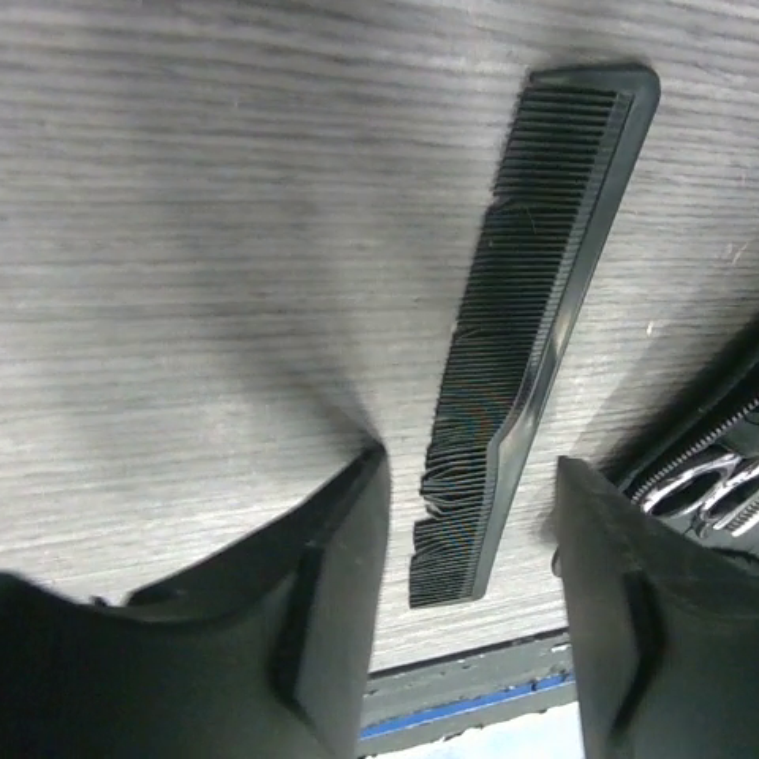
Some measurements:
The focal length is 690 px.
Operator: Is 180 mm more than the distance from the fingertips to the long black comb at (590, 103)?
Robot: Yes
